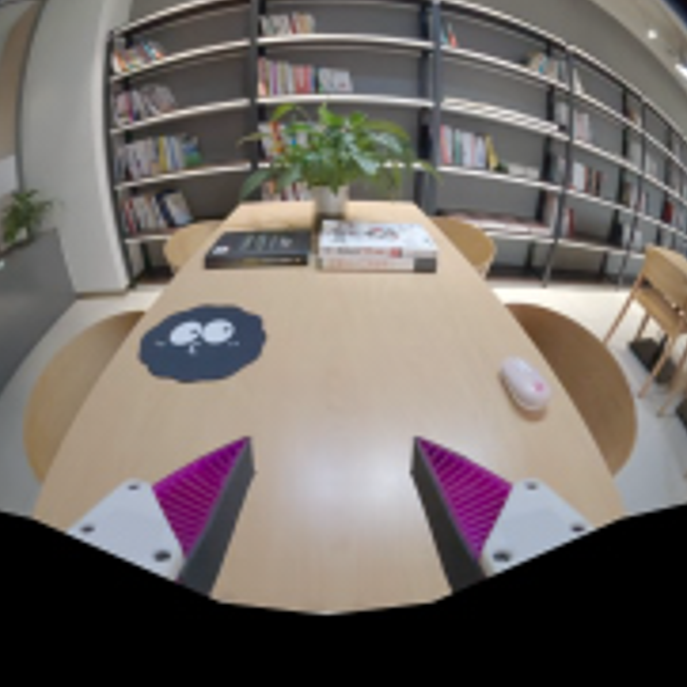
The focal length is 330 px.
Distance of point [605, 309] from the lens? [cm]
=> The distance between the lens and point [605, 309] is 212.7 cm.
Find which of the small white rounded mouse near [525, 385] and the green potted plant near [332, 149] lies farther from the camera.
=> Comparing how far the small white rounded mouse near [525, 385] and the green potted plant near [332, 149] are from the camera, the farther is the green potted plant.
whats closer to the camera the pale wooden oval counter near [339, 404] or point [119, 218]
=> Of the pale wooden oval counter near [339, 404] and point [119, 218], the camera is closer to the pale wooden oval counter near [339, 404].
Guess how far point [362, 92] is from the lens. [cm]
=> In camera coordinates, point [362, 92] has a depth of 174.9 cm.
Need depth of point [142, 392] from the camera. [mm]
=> The camera sees point [142, 392] at a depth of 397 mm.
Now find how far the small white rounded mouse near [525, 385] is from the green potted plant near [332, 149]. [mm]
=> The estimated distance from the small white rounded mouse near [525, 385] to the green potted plant near [332, 149] is 684 mm.
